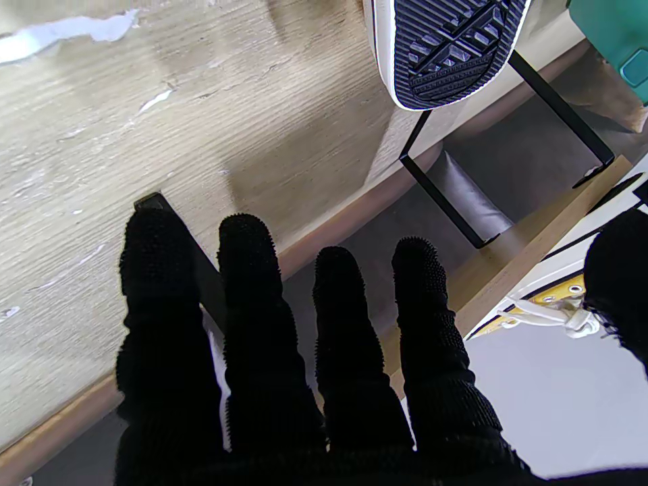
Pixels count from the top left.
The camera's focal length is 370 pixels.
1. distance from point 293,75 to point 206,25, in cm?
6.4
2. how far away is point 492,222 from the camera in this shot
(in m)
0.502
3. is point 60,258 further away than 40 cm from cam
no
